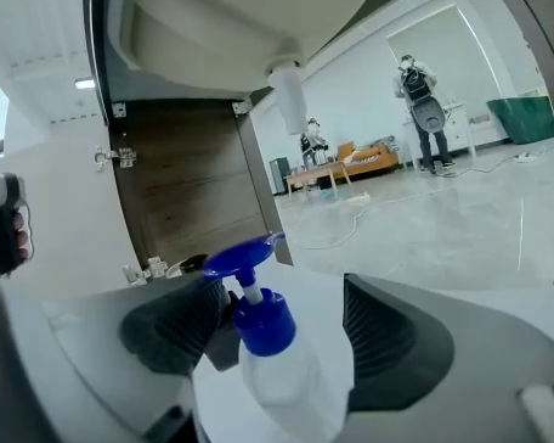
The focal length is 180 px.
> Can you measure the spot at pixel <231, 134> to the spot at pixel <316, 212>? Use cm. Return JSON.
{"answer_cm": 154.6}
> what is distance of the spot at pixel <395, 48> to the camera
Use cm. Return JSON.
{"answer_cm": 216.2}
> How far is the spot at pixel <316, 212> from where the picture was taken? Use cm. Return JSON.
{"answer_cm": 197.5}
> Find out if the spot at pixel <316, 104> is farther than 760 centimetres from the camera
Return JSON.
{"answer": false}
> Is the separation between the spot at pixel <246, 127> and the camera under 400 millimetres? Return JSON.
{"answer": false}
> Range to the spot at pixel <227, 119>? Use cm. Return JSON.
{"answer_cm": 54.6}
